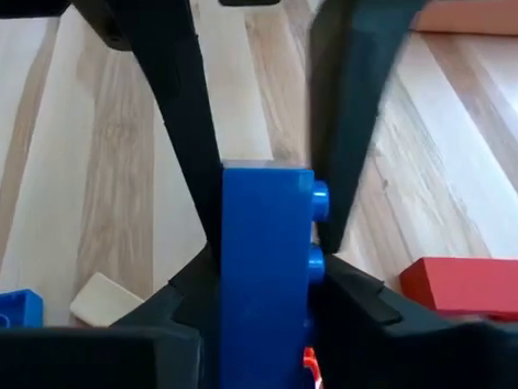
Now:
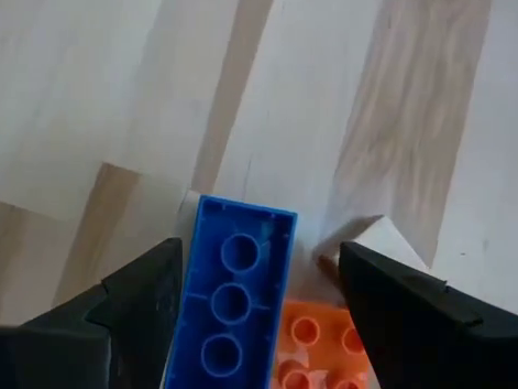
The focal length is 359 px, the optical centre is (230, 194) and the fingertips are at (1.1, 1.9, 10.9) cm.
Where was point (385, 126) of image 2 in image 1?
[104, 221]
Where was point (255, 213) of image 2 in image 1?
[4, 299]
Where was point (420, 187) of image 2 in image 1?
[134, 249]
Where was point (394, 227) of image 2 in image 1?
[107, 278]
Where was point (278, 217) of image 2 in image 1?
[18, 295]
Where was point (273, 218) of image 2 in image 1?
[17, 296]
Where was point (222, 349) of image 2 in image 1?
out of view
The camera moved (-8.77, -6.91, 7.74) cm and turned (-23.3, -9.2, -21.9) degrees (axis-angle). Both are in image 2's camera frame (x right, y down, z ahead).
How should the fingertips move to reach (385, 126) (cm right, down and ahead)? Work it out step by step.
In image 1: (104, 221)
Lens distortion: small
Without the rotation = (104, 221) rotated by (23.3, 9.2, 21.9) degrees = (186, 35)
Parallax in x = 186 - 385 = -199 px
Pixels from centre = 186 - 230 = -44 px
Depth = (focal length × move right - pixels from centre × move ahead) / parallax = (359 × (-8.77) - (-44) × 7.74) / (-199) = (-3148.43 - (-340.56)) / (-199) = -2807.87 / (-199) = 14.1 cm
Right of the camera = (x - centre x) × depth / focal length = (385 - 230) × 14.1 / 359 = 6.1 cm
Down from the camera = (y - centre y) × depth / focal length = (126 - 194) × 14.1 / 359 = -2.7 cm
Offset = (right, down, depth) - fingertips = (6.1, -2.7, 14.1) - (1.1, 1.9, 10.9) = (5.0, -4.6, 3.2) cm
Is that point where the fingertips would close? no
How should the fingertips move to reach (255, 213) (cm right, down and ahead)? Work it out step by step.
In image 1: (4, 299)
Lens distortion: small
Without the rotation = (4, 299) rotated by (23.3, 9.2, 21.9) degrees = (81, 76)
Parallax in x = 81 - 255 = -174 px
Pixels from centre = 81 - 230 = -149 px
Depth = (focal length × move right - pixels from centre × move ahead) / parallax = (359 × (-8.77) - (-149) × 7.74) / (-174) = (-3148.43 - (-1153.26)) / (-174) = -1995.17 / (-174) = 11.5 cm
Right of the camera = (x - centre x) × depth / focal length = (255 - 230) × 11.5 / 359 = 0.8 cm
Down from the camera = (y - centre y) × depth / focal length = (213 - 194) × 11.5 / 359 = 0.6 cm
Offset = (right, down, depth) - fingertips = (0.8, 0.6, 11.5) - (1.1, 1.9, 10.9) = (-0.3, -1.3, 0.6) cm
Is that point where the fingertips would close? maybe
